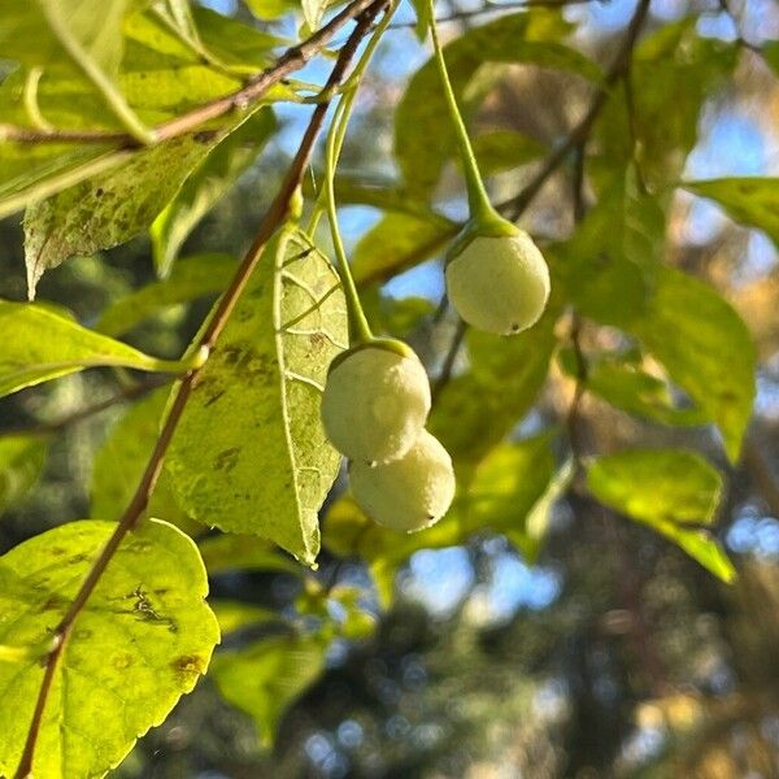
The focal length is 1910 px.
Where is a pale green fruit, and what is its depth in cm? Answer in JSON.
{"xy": [375, 401], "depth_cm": 20.1}
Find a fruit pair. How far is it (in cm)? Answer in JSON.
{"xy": [387, 435], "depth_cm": 20.2}
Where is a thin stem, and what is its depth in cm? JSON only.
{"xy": [335, 233], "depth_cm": 21.0}
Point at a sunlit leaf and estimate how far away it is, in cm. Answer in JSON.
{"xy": [266, 405], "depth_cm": 21.3}
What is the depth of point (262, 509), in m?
0.209
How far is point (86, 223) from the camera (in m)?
0.220
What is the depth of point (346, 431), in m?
0.202
